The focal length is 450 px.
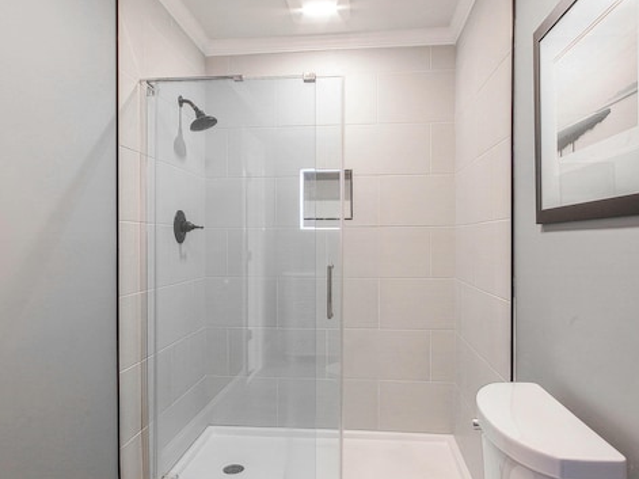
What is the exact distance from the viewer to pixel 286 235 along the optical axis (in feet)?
6.70

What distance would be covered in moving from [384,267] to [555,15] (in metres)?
1.65

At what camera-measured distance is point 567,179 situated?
1250 mm

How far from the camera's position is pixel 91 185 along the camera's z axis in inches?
62.0

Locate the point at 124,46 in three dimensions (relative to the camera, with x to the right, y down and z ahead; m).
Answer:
(-0.80, -0.79, 1.78)

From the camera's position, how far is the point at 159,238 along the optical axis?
1.99 meters

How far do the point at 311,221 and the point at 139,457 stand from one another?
1291 millimetres

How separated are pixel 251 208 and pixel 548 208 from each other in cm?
119

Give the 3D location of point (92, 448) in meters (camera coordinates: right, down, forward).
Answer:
(-0.83, 0.76, 1.57)

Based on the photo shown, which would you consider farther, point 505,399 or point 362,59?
point 362,59

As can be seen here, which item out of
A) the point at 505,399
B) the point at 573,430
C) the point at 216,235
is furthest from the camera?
the point at 216,235

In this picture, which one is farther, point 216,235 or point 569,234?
point 216,235

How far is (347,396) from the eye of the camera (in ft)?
9.02

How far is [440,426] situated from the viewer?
2.72 meters

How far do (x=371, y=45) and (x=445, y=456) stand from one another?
2400 mm

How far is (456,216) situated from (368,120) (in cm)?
77

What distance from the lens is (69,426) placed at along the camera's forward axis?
4.68 feet

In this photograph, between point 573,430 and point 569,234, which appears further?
point 569,234

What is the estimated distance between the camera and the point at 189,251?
6.72ft

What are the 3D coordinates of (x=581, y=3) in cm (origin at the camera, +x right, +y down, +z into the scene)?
(64, -59, 117)

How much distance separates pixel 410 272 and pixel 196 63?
1.79m

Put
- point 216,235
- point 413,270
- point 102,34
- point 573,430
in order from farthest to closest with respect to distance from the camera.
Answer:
point 413,270, point 216,235, point 102,34, point 573,430

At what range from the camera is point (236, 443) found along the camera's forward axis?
2.06m
